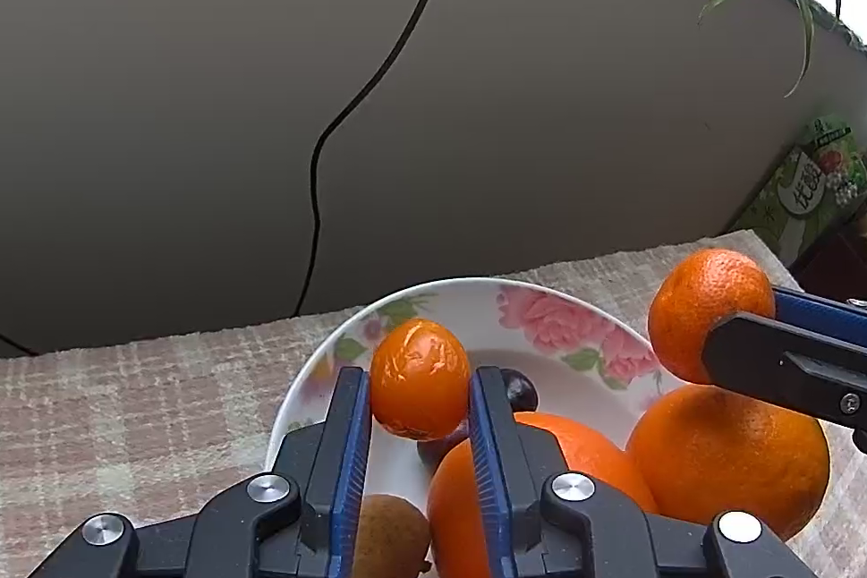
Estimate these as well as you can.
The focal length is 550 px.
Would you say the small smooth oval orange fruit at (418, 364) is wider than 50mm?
no
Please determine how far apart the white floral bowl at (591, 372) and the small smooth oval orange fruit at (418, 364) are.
roughly 123mm
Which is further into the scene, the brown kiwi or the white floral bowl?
the white floral bowl
